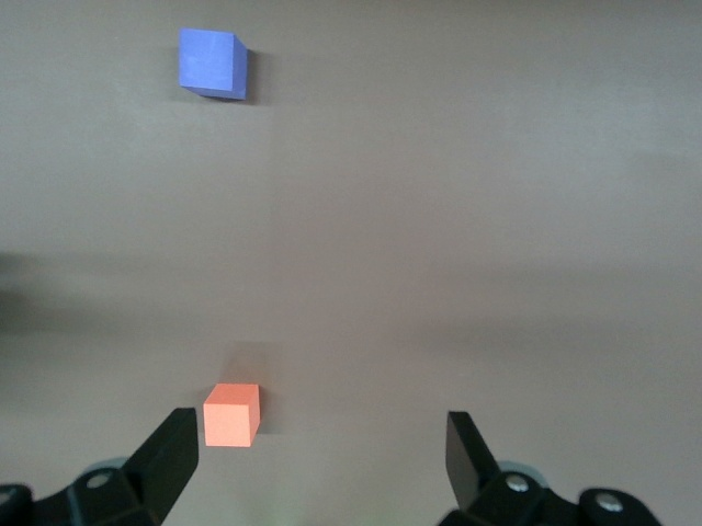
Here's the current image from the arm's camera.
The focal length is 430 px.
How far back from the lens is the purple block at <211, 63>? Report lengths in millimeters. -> 464 mm
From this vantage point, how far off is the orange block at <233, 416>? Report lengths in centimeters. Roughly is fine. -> 56 cm
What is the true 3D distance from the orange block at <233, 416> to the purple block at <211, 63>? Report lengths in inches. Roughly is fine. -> 17 in
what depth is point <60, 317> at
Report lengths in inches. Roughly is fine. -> 23 in
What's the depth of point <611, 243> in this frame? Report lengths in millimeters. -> 570 mm
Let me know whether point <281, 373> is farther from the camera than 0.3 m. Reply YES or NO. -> YES
